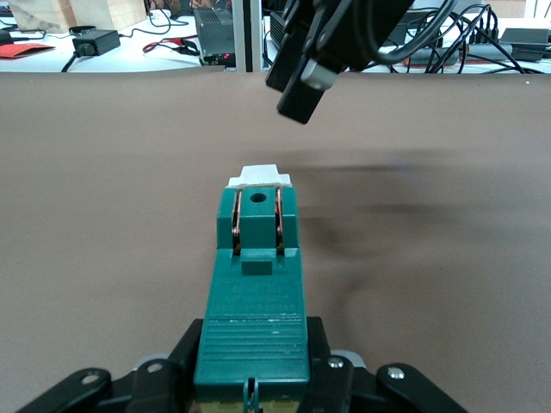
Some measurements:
(1) When you look at this picture and think about how far things are from the camera, which would you say is nearer, the load switch at pixel (256, 284) or the spot at pixel (389, 133)?
Solution: the load switch at pixel (256, 284)
(2) From this vantage point, how far off is the spot at pixel (9, 188)? I need it in millimetres. A rough figure will do.
Solution: 269 mm
(3) Tell me how far into the scene the spot at pixel (286, 124) sits, measured from the camera. I need it in millimetres. A rough figure will do.
Solution: 370 mm
(4) what is distance of the spot at pixel (318, 353) to the camera
I need it in millimetres. A rough figure will do.
Solution: 125 mm
